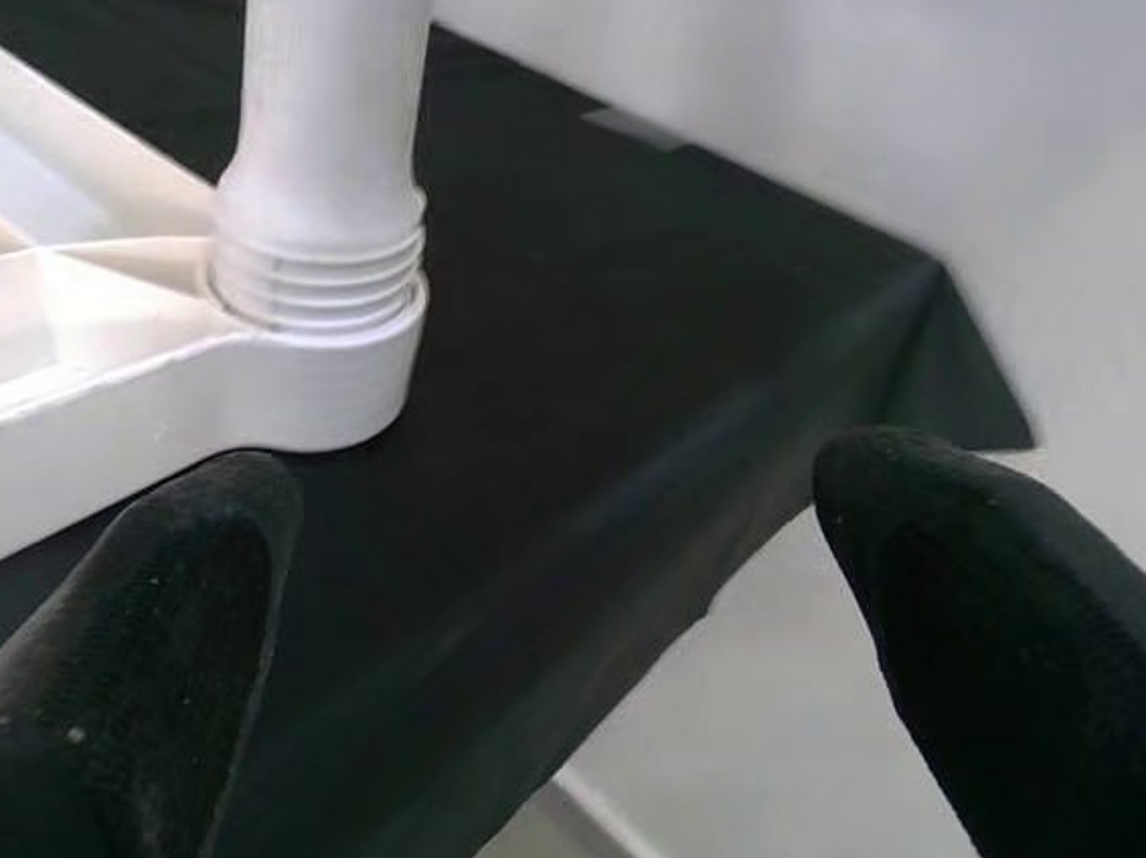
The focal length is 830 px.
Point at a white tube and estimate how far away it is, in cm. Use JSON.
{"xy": [320, 203], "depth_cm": 19.2}
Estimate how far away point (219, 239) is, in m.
0.201
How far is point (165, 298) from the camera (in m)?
0.187
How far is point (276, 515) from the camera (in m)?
0.089
